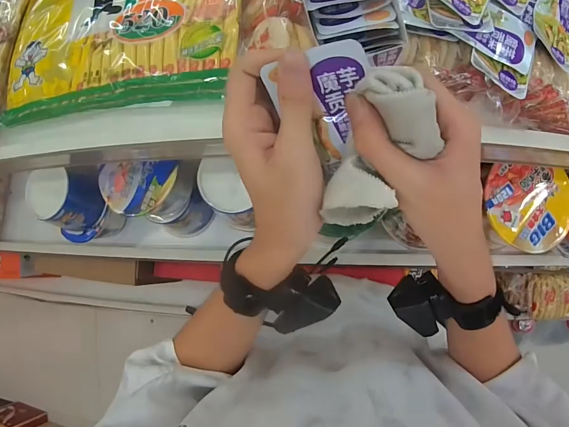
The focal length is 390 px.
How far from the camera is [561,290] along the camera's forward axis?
0.86m

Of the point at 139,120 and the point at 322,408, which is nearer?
the point at 322,408

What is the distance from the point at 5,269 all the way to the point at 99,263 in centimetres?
43.9

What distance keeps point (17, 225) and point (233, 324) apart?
2.550ft

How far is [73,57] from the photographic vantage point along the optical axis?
43.5cm

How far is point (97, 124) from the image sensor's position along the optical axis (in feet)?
1.42

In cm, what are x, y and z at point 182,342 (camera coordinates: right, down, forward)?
(-10.1, 12.4, 35.7)

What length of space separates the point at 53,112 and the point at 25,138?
5.6 centimetres

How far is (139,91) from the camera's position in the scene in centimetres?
43.1

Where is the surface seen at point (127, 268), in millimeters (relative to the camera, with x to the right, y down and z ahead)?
(-369, 124, 862)

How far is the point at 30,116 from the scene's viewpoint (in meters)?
0.44

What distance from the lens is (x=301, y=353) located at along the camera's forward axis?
15.07 inches

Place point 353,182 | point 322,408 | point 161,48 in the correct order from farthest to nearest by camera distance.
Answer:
point 161,48 → point 322,408 → point 353,182

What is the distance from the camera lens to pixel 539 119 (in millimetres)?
357

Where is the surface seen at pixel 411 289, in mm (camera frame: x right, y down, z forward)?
(106, 63, 312)

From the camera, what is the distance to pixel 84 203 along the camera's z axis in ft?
2.04

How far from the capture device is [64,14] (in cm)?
45.2

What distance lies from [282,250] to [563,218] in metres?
0.43

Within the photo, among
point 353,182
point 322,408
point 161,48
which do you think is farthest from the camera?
point 161,48

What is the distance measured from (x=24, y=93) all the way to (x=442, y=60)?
0.54m

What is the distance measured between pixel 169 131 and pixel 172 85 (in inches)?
2.12

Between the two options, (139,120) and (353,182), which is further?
(139,120)
